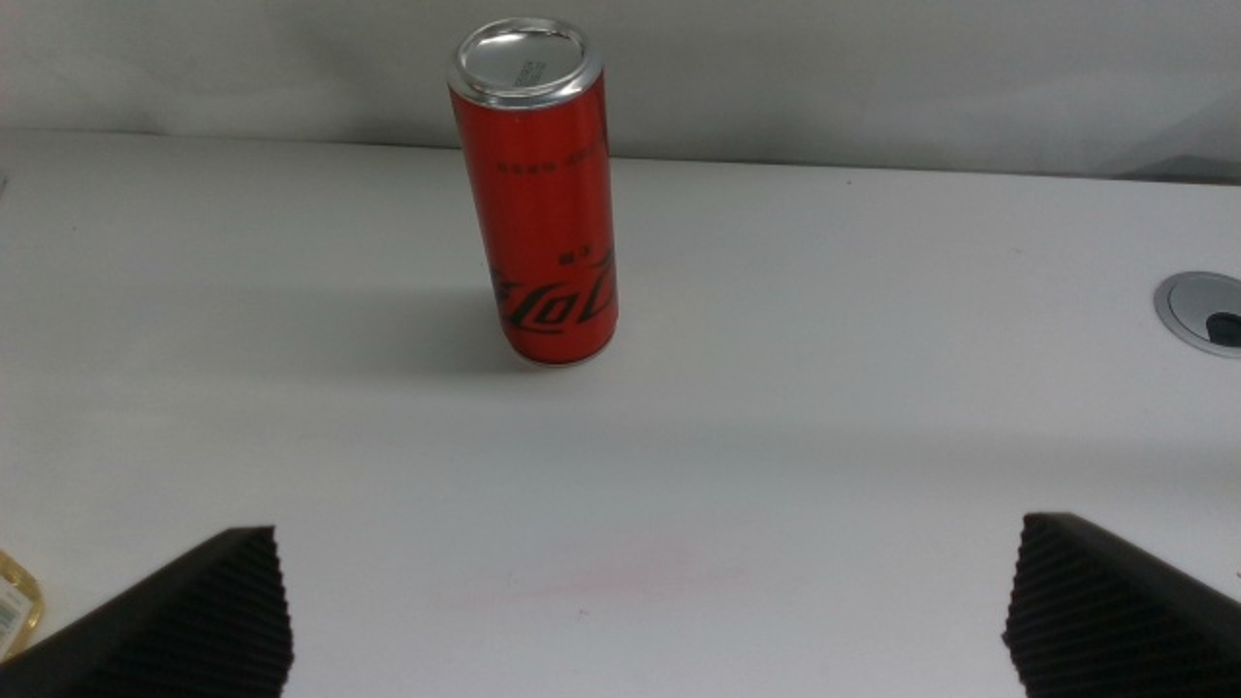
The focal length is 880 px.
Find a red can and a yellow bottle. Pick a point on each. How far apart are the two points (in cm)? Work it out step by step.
Red can: at (528, 64), depth ≈ 31.9 cm
Yellow bottle: at (28, 600), depth ≈ 34.2 cm
Difference in the image plane ≈ 28.1 cm
Depth difference = 34.2 - 31.9 = 2.3 cm
Distance = sqrt(difference in the image plane^2 + depth difference^2) = sqrt(28.1^2 + 2.3^2) = 28.2 cm
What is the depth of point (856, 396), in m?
0.396
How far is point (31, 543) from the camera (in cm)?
36.0
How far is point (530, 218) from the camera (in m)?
0.345
